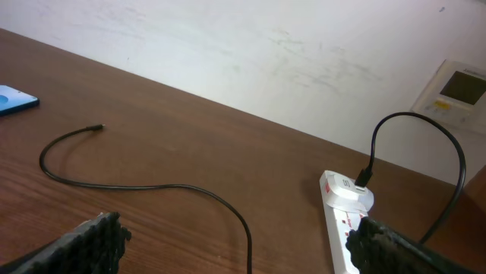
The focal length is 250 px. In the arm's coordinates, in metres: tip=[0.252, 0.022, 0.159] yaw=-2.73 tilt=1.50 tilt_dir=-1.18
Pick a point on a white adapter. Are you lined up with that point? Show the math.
White adapter: at (348, 199)
Where the gripper would land if lowered vertically: below the picture
Offset right in the picture ≈ 0.193 m
Offset up in the picture ≈ 0.198 m
Picture right, in the arm's axes = (cos(yaw), sin(yaw)) = (cos(-2.73), sin(-2.73)) = (-0.916, -0.400)
Picture up, in the arm's axes = (-sin(yaw), cos(yaw)) = (0.400, -0.916)
Move = offset right · picture right + offset up · picture up = 0.193 · (-0.916, -0.400) + 0.198 · (0.400, -0.916) = (-0.098, -0.259) m
Goal = tip + move = (0.252, 0.022) + (-0.098, -0.259) = (0.154, -0.237) m
Length of the move = √((-0.098)² + (-0.259)²) = 0.277 m
Lined up (within 0.02 m)? 0.277 ≥ 0.02, so no
